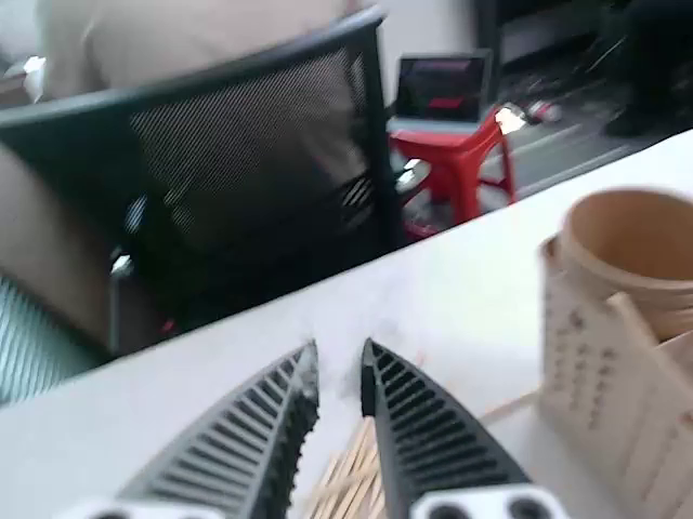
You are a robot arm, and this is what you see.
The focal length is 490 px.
the spot at pixel (338, 306)/the chopsticks seen at (348, 477) farther from lens: spot at pixel (338, 306)
the spot at pixel (209, 128) z-depth (m): 0.55
spatial distance the chopsticks seen at (348, 477) to the spot at pixel (455, 481) (m): 0.29
farther from viewpoint the spot at pixel (633, 115) vs the spot at pixel (560, 20): spot at pixel (560, 20)
the spot at pixel (455, 481) z distance from camera (m): 0.08
depth of the spot at pixel (487, 391) (m): 0.38
